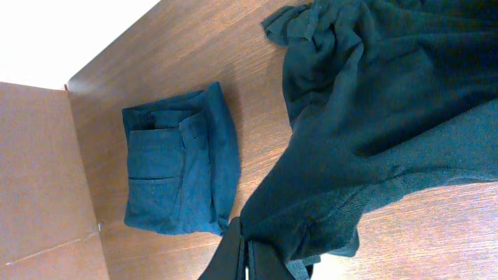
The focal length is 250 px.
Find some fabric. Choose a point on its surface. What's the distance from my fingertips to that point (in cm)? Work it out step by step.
Where the fingertips would meet: pixel (247, 229), depth ≈ 9.5 cm
Fabric: pixel (184, 162), depth ≈ 46.3 cm
Ahead = object depth - fingertip depth = 46.3 - 9.5 = 36.8 cm
Right of the fingertips ≈ -12.0 cm
Down from the fingertips ≈ 0.7 cm
Distance = √(ahead² + right² + down²) = √(36.8² + (-12.0)² + 0.7²) = 38.7 cm
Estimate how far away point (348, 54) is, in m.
0.34
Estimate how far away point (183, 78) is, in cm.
51.6
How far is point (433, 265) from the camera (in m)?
0.33
